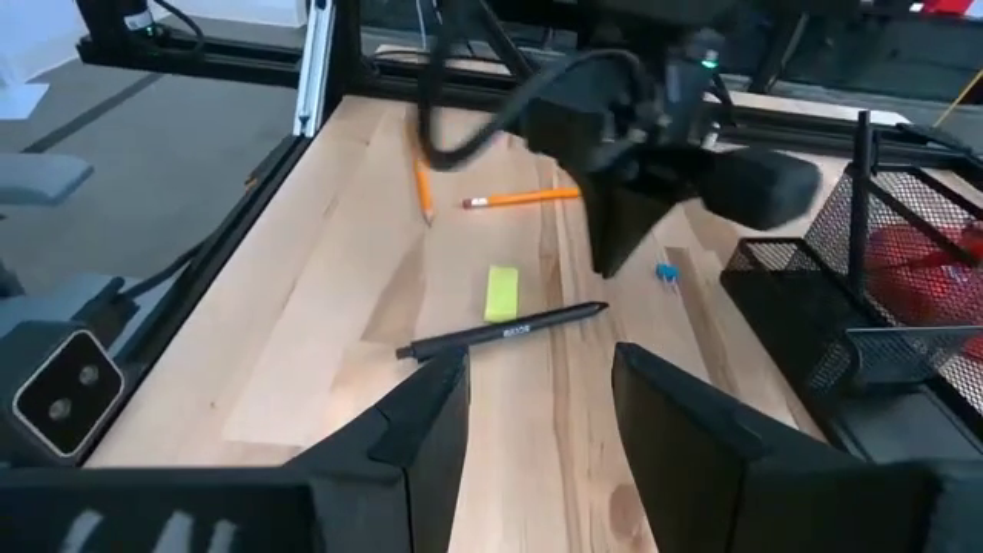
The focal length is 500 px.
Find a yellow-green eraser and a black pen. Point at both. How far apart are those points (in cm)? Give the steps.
Yellow-green eraser: pixel (503, 275), depth: about 34.8 cm
Black pen: pixel (503, 329), depth: about 30.0 cm
Gap across the image: about 3.3 cm
Depth gap = 34.8 - 30.0 = 4.8 cm
Total distance = sqrt(gap across the image^2 + depth gap^2) = sqrt(3.3^2 + 4.8^2) = 5.8 cm
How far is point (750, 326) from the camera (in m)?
0.341
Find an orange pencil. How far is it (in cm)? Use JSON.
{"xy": [561, 192], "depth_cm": 43.9}
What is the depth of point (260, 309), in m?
0.299
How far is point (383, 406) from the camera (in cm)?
7.4
